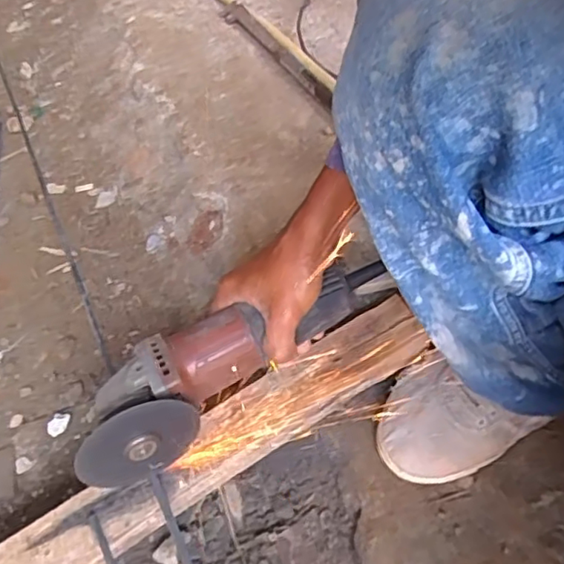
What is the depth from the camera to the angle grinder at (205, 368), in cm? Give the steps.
Opposite edges: (96, 487), (379, 261)
Actual span parallel to the image plane ≈ 32.8 cm
Apparent span = √((379 - 96)² + (487 - 261)²) = 362 px
Focal length ≈ 580 px
Distance = focal length · actual span / apparent span = 580 · 32.8 / 362 = 52.6 cm
